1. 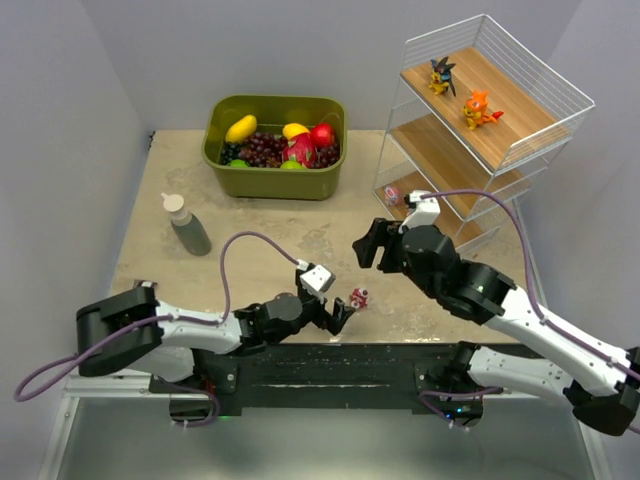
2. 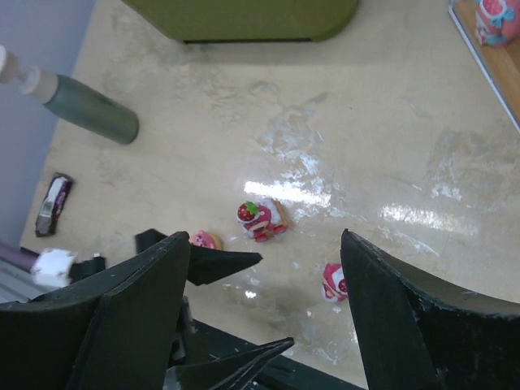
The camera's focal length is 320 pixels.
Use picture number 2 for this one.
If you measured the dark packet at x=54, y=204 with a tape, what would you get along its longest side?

Roughly 12 cm.

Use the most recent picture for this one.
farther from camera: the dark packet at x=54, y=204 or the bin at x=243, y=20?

The dark packet.

